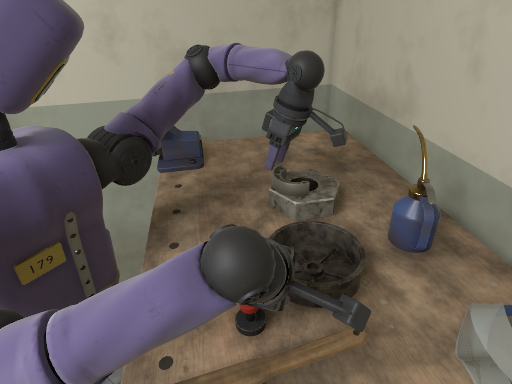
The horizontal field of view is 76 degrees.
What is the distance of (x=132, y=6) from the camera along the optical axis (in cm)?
100.8

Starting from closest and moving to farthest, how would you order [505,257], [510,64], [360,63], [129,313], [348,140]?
1. [129,313]
2. [510,64]
3. [505,257]
4. [360,63]
5. [348,140]

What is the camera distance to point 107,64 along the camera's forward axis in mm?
1074

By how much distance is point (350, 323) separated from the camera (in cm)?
30.1

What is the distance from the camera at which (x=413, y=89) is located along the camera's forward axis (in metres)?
0.758

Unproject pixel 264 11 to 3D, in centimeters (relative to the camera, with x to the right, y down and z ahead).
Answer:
(2.8, -59.0, 107.6)

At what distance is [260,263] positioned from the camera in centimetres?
25.8

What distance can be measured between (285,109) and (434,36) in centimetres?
38.0

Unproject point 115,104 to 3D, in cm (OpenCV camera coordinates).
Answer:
(-48.6, -30.3, 113.9)

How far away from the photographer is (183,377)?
407 mm

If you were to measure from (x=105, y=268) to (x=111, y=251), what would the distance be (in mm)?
32

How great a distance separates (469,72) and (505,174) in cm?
19.5

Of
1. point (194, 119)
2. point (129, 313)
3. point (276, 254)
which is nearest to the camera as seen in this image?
point (129, 313)

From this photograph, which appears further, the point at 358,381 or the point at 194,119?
the point at 194,119

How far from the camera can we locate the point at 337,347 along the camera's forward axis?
1.288 feet

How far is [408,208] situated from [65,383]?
1.727 feet

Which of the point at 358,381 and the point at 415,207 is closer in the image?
the point at 358,381

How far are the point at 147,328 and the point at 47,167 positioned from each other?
31.1 cm

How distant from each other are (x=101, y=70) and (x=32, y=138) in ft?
2.370

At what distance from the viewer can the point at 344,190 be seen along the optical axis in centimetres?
78.6

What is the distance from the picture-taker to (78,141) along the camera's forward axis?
484mm

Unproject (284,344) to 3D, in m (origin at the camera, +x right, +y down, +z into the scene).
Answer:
(0.038, 0.204, 0.440)

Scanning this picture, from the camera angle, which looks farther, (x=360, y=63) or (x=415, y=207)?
(x=360, y=63)
